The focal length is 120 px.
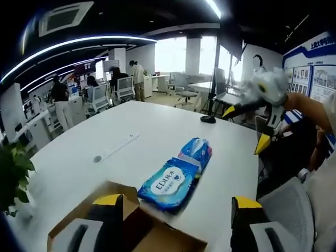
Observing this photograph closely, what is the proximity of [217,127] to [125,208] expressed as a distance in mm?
631

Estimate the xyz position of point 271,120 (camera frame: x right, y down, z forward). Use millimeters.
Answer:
(223, -22, 191)

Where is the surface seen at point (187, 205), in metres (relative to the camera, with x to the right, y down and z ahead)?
(0.051, 0.214, 0.270)

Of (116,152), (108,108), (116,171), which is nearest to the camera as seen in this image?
(116,171)

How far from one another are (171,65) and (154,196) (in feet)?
16.390

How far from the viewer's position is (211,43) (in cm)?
346.6

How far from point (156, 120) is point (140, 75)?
2.866 metres

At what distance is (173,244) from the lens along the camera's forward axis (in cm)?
17.0

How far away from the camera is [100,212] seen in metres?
0.065

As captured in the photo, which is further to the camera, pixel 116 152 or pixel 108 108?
pixel 108 108

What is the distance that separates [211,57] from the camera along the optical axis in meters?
3.693

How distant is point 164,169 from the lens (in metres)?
0.348

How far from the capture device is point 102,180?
0.343 meters

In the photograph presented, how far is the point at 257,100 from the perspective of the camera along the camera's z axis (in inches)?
9.31

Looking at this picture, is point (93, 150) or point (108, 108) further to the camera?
point (108, 108)

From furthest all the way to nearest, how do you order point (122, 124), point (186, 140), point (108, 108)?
1. point (108, 108)
2. point (122, 124)
3. point (186, 140)

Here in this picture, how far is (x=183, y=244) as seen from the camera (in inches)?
6.69

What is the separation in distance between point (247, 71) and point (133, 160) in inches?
162.72

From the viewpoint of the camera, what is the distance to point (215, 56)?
2.723ft

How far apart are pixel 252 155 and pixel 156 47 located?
5574mm

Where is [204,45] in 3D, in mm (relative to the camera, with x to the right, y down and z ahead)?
(1235, -3077, 3620)

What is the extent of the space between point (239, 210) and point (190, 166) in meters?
0.283
